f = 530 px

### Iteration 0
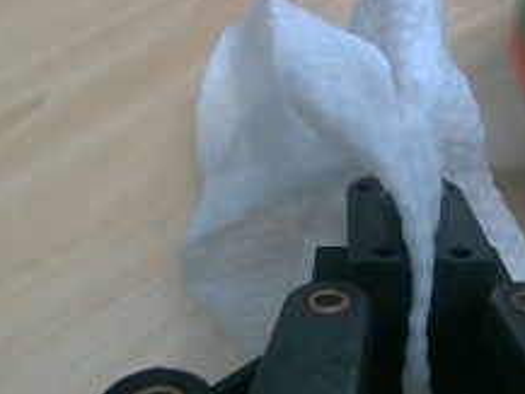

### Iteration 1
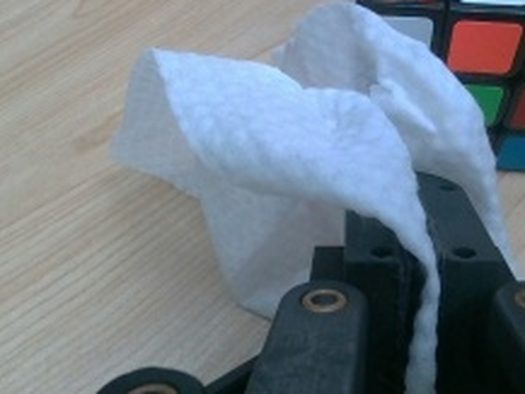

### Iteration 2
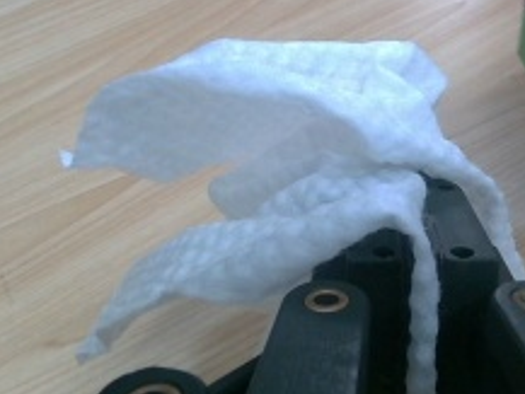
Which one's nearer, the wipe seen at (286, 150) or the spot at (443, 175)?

the spot at (443, 175)

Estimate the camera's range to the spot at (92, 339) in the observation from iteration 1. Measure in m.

roughly 0.139 meters

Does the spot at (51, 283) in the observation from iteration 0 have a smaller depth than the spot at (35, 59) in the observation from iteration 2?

yes

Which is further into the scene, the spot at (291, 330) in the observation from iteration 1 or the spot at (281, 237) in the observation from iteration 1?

the spot at (281, 237) in the observation from iteration 1

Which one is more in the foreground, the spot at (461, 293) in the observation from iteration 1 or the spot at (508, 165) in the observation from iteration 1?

the spot at (461, 293) in the observation from iteration 1

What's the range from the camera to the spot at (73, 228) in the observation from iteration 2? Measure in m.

roughly 0.214 meters

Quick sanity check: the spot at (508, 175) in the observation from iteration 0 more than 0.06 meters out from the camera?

yes

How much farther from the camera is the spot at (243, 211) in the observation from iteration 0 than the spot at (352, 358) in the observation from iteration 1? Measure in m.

0.075 meters

